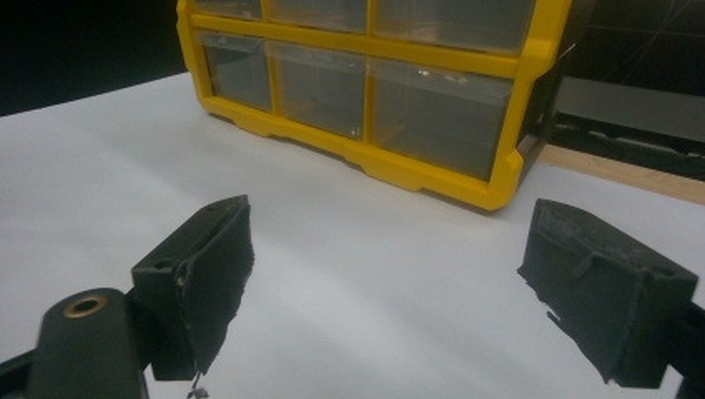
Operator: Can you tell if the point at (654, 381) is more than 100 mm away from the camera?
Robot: nope
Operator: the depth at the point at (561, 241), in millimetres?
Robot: about 75 mm
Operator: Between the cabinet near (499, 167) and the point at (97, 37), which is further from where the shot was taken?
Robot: the point at (97, 37)
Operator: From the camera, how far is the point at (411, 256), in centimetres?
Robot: about 25.4 cm
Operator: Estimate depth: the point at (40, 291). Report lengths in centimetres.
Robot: about 23.1 cm
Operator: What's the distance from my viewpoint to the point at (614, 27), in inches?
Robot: about 56.4 in
